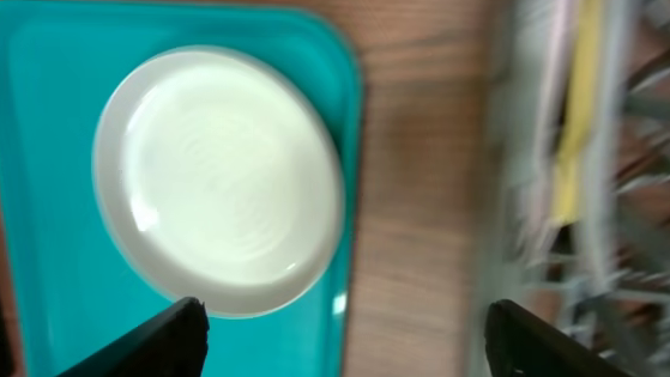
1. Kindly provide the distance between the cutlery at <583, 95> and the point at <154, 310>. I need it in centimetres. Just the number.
34.6
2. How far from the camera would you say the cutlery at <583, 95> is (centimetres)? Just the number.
18.1
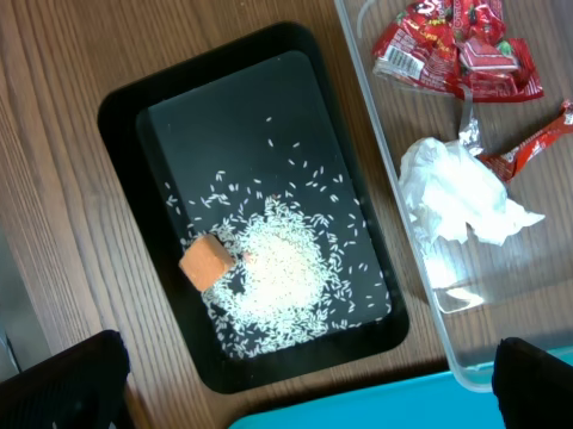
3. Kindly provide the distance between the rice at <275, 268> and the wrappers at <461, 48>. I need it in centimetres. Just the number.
23.3
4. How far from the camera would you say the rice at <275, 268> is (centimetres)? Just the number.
35.1
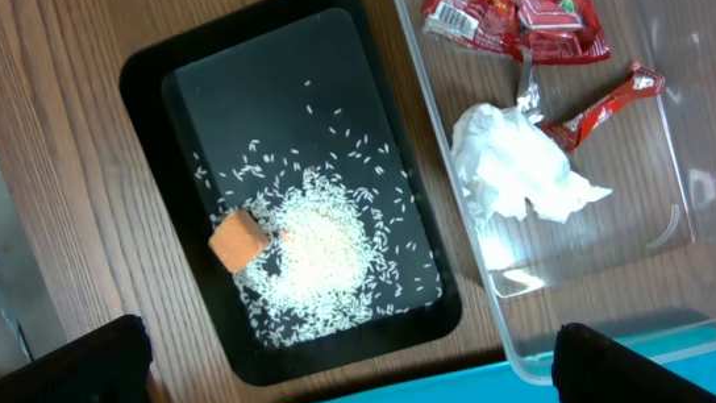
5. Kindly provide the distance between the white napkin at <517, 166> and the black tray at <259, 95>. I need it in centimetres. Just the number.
19.9
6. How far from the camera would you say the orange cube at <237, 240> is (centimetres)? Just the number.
33.3
